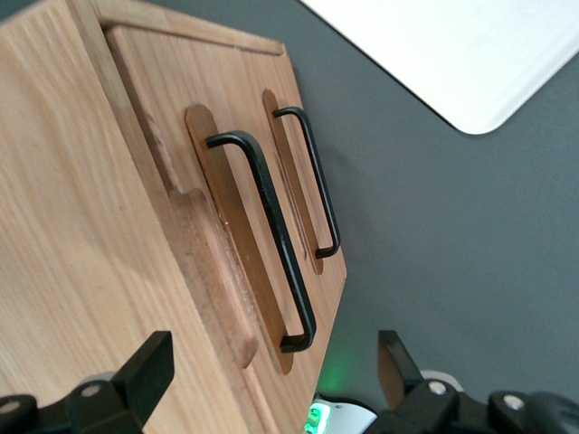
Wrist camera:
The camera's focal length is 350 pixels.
the pale tray near (451, 45) horizontal offset from tool tip:
19 cm to the right
required vertical TCP shift to the pale tray near (451, 45), wrist frame:
22 cm up
remaining stroke from the jaw tips to the pale tray near (451, 45):
27 cm
